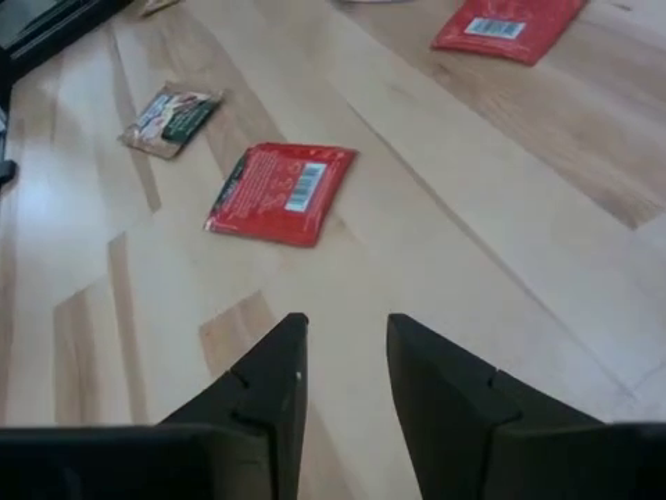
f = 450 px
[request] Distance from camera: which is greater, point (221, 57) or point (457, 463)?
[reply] point (221, 57)
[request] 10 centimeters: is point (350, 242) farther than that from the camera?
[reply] yep
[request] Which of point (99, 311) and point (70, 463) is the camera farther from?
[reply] point (99, 311)
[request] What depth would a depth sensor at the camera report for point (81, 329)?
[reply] roughly 24.5 centimeters
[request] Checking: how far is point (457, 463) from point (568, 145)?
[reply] roughly 17.9 centimeters
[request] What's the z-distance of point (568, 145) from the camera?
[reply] roughly 20.6 centimeters
